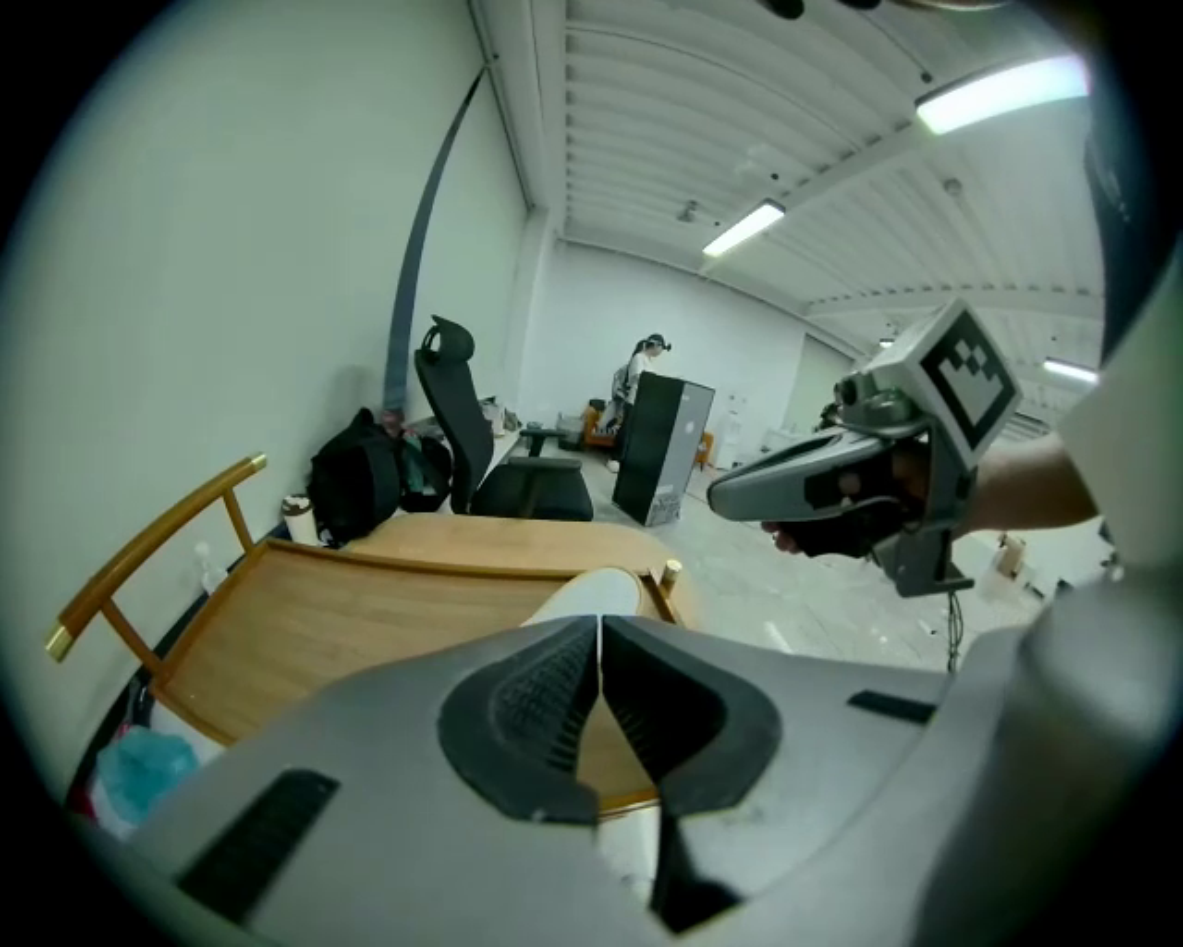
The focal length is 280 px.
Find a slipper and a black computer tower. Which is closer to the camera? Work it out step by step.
Slipper: pixel (601, 594), depth: about 36.1 cm
Black computer tower: pixel (657, 454), depth: about 188.8 cm
Depths: 36.1 < 188.8
Closer to the camera: slipper
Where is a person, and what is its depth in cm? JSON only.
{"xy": [647, 361], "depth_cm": 289.3}
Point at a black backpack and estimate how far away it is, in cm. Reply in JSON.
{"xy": [361, 483], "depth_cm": 67.7}
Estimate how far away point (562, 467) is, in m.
0.908
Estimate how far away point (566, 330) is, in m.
3.489
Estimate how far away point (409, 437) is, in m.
0.976
